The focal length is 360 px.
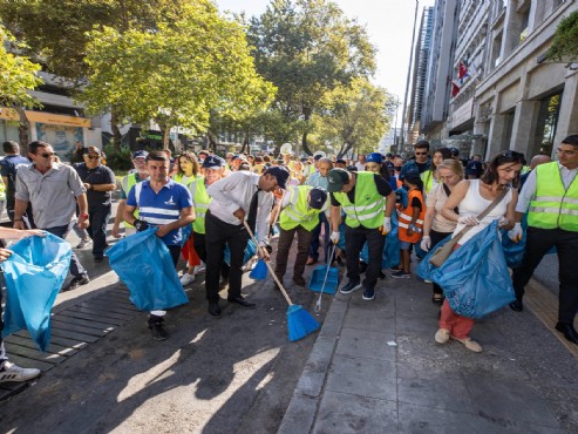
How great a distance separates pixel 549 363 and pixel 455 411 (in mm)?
1285

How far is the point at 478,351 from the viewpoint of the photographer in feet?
10.6

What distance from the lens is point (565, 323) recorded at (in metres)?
3.51

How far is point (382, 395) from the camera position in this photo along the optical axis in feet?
8.62

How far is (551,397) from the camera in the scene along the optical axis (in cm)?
263

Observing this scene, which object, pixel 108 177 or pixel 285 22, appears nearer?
pixel 108 177

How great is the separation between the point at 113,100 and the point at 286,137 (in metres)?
16.8

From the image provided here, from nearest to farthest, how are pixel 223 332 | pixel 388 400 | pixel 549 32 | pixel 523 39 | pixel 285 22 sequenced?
pixel 388 400 < pixel 223 332 < pixel 549 32 < pixel 523 39 < pixel 285 22

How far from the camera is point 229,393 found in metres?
2.83

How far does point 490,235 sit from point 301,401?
212 cm

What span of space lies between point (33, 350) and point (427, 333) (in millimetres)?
3723

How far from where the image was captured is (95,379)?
2.95 m

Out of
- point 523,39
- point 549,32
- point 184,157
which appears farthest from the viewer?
point 523,39

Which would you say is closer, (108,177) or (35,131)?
(108,177)

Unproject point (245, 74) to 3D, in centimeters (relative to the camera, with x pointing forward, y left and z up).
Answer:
(1639, 195, 647)

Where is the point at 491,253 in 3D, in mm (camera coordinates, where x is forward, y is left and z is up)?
(3099, -1778, -323)

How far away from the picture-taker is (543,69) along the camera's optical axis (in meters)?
10.3

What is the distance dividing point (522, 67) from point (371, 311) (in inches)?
468

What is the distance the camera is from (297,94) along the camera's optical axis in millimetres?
29757

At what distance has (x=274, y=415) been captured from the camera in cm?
261

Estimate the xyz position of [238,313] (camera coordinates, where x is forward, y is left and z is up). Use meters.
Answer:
(4.22, 0.58, -1.13)

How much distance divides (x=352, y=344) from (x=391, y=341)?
0.39 m

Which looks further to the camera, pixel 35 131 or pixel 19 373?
pixel 35 131
